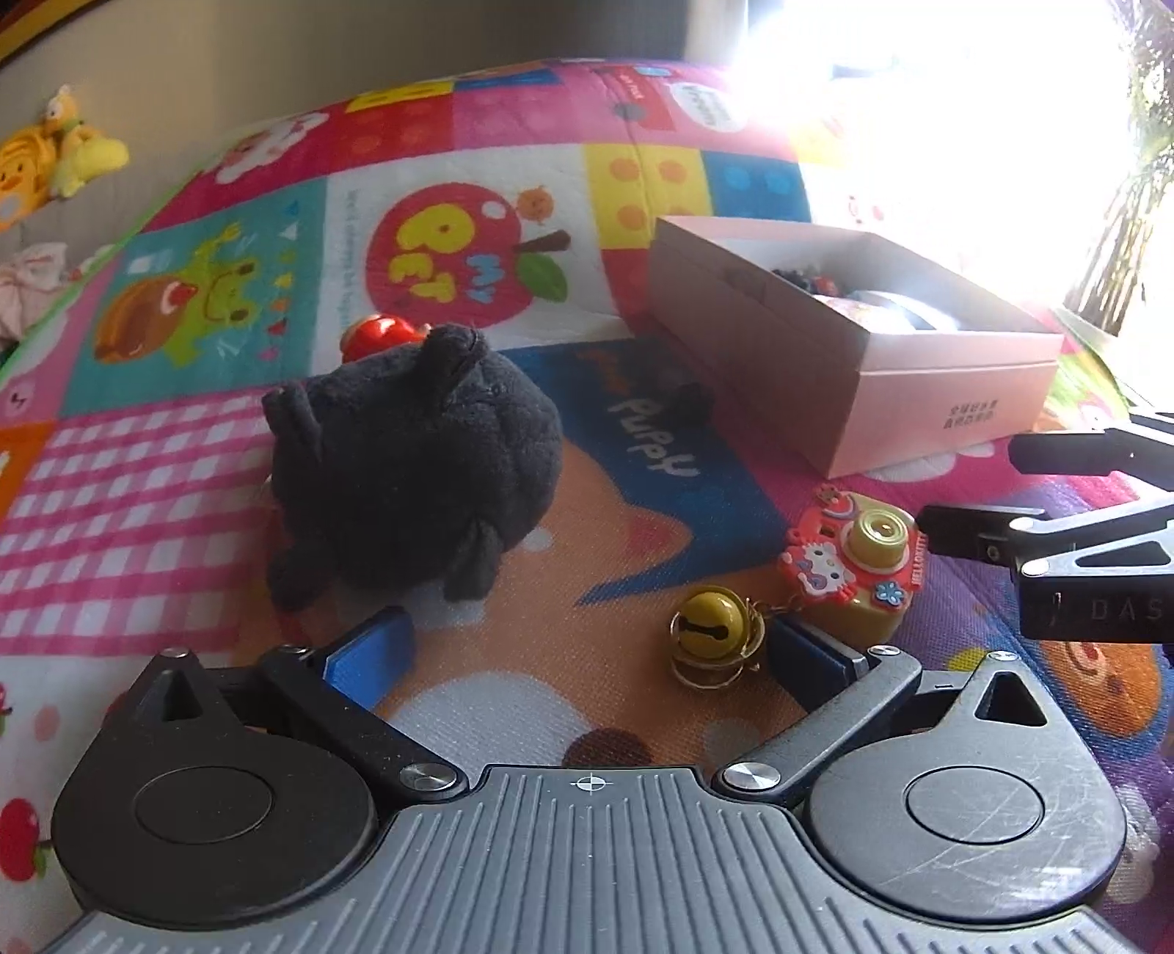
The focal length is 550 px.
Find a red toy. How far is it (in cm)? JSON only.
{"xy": [376, 332], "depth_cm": 21.8}
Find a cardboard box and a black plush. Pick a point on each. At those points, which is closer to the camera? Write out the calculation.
Cardboard box: at (850, 395), depth ≈ 19.3 cm
Black plush: at (417, 461), depth ≈ 13.3 cm
Compare the depths: 13.3 < 19.3
Answer: black plush
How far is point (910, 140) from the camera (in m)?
0.451
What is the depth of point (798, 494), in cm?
20.6
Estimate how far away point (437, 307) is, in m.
0.333
